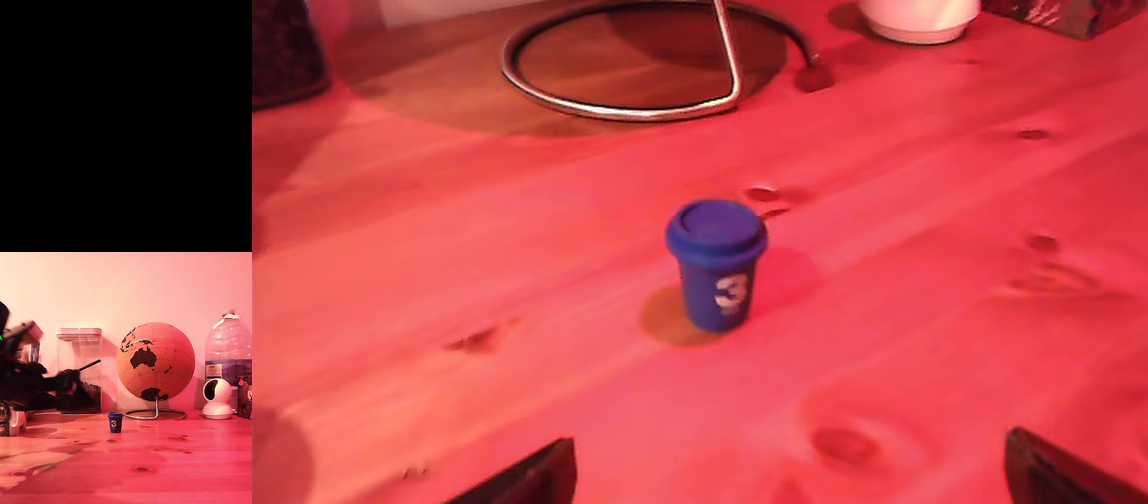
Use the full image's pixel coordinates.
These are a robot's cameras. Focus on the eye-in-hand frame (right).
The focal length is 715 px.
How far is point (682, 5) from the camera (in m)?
0.53
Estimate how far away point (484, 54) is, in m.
0.45
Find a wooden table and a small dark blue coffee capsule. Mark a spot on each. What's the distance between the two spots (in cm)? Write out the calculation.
Wooden table: pixel (958, 341), depth ~ 26.4 cm
Small dark blue coffee capsule: pixel (717, 265), depth ~ 23.5 cm
Gap across the image ~ 9.1 cm
Depth gap = 26.4 - 23.5 = 2.9 cm
Straight-line distance = sqrt(gap across the image**2 + depth gap**2) = sqrt(9.1**2 + 2.9**2) = 9.6 cm
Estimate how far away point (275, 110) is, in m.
0.38
